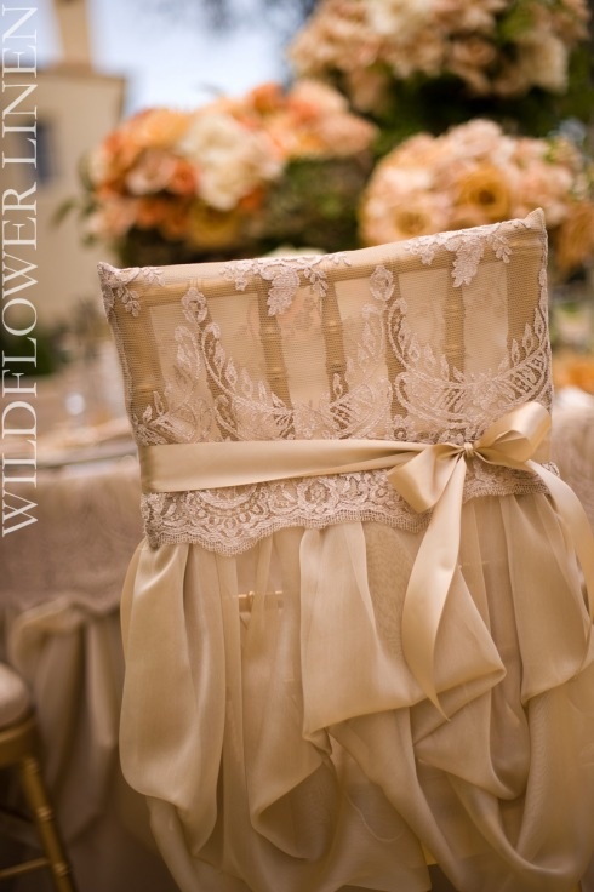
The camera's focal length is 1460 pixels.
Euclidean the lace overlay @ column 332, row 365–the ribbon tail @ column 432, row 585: 0.22 metres
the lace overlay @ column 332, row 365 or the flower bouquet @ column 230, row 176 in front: the lace overlay
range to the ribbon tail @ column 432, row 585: 1.31 metres
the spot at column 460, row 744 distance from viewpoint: 1.35 metres
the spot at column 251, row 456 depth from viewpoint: 1.33 metres
